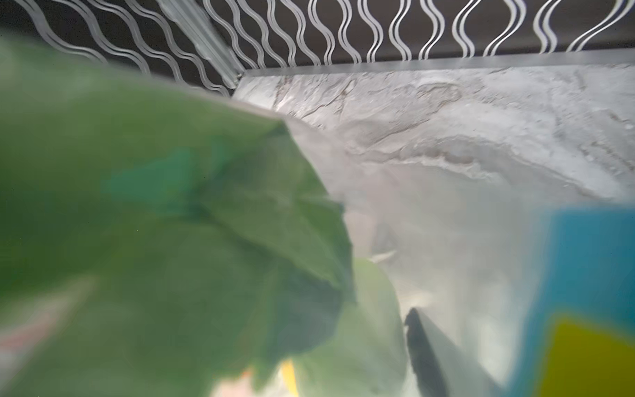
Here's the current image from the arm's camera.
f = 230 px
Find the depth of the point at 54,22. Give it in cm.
29.7cm

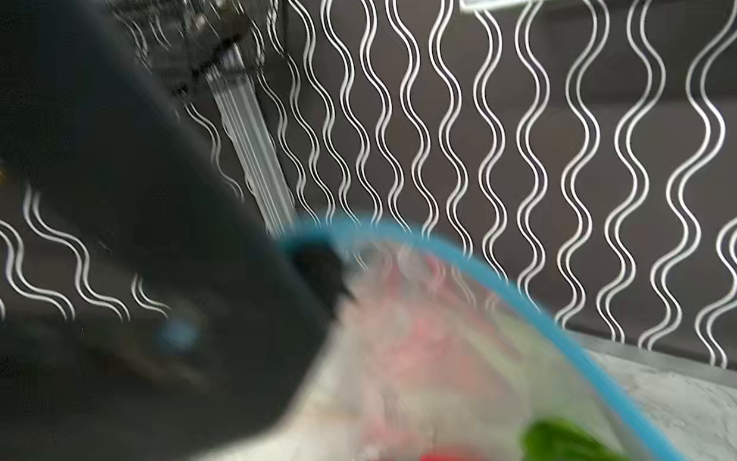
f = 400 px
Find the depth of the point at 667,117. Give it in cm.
31.0cm

